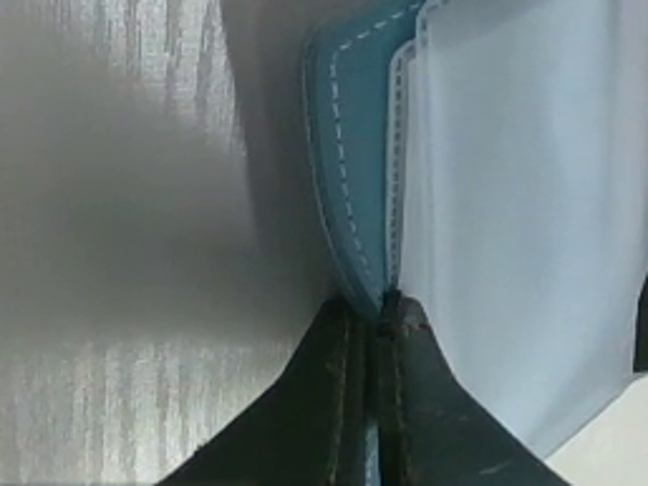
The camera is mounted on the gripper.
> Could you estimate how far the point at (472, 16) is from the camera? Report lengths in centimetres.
12.7 centimetres
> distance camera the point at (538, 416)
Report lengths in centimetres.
17.3 centimetres
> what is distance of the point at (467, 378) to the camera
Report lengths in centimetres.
15.7 centimetres
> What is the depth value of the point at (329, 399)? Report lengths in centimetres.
10.3 centimetres
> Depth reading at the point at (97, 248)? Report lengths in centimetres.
12.3 centimetres
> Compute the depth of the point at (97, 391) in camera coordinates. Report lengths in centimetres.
13.5 centimetres
